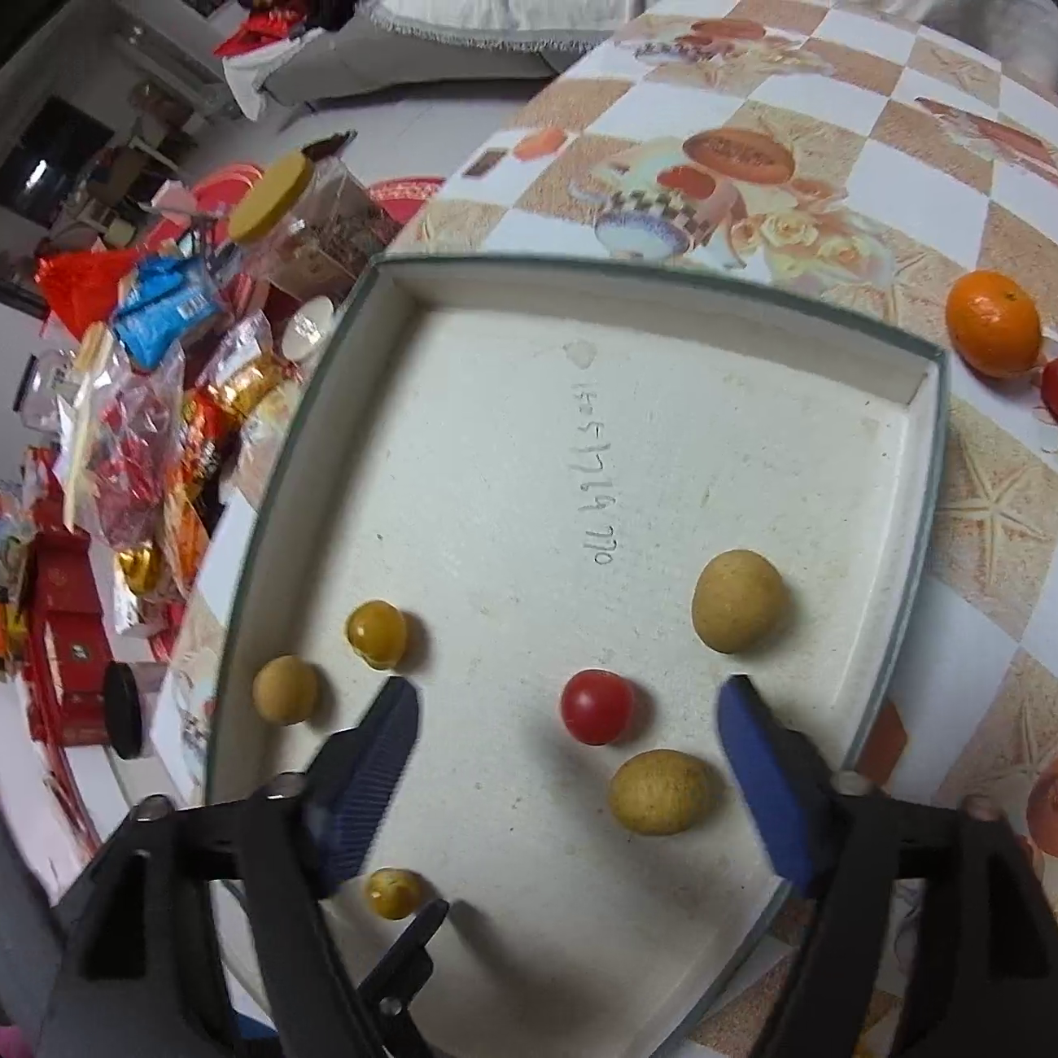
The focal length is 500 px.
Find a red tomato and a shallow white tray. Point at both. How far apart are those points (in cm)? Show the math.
Red tomato: pixel (596, 706), depth ≈ 13.0 cm
Shallow white tray: pixel (915, 455), depth ≈ 11.8 cm
Offset in the image plane ≈ 11.7 cm
Depth offset = 13.0 - 11.8 = 1.2 cm
Distance = sqrt(offset in the image plane^2 + depth offset^2) = sqrt(11.7^2 + 1.2^2) = 11.8 cm
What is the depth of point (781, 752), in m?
0.085
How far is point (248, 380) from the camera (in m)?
0.403
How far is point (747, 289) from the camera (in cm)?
12.2
